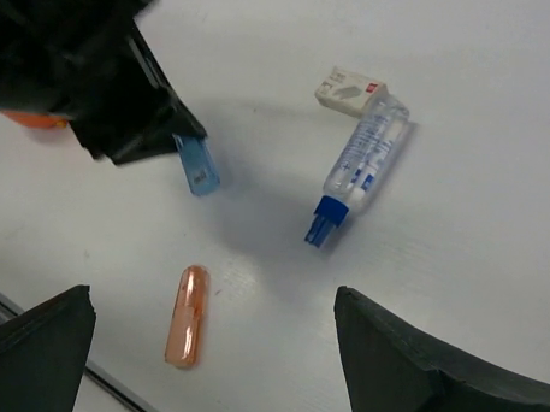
Q1. how far ahead along the gripper direction is the blue cap near column 331, row 211
Use a full sentence.
A1. The gripper's remaining advance to be level with the blue cap near column 331, row 211 is 163 mm.

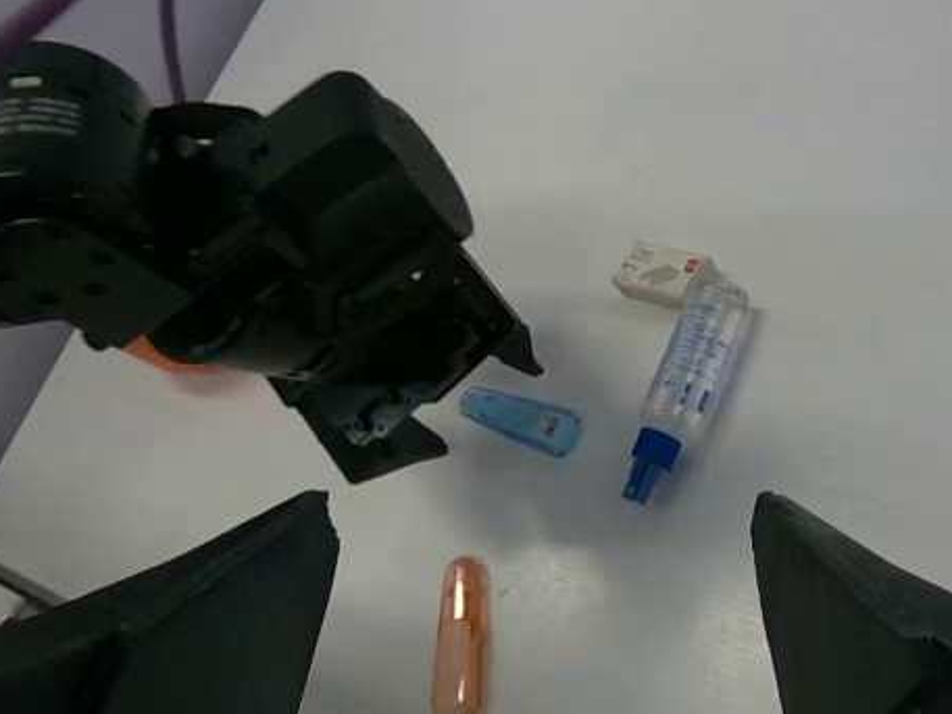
Q2. how far ahead along the gripper direction is the blue cap near column 659, row 446
Use a full sentence.
A2. The gripper's remaining advance to be level with the blue cap near column 659, row 446 is 173 mm.

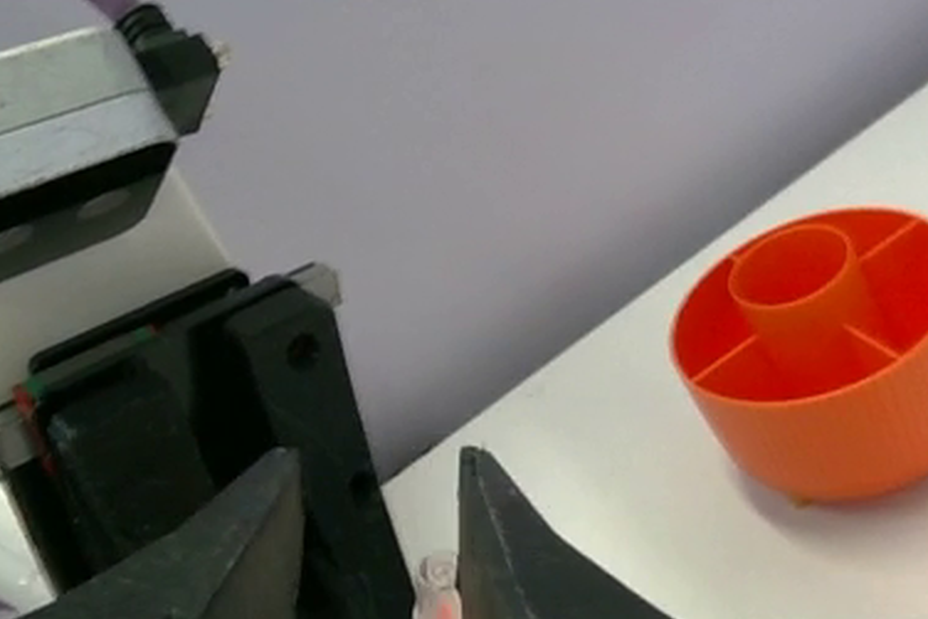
Q3. how far ahead along the gripper direction is the round orange tub near column 828, row 346
Use a full sentence.
A3. The gripper's remaining advance to be level with the round orange tub near column 828, row 346 is 231 mm.

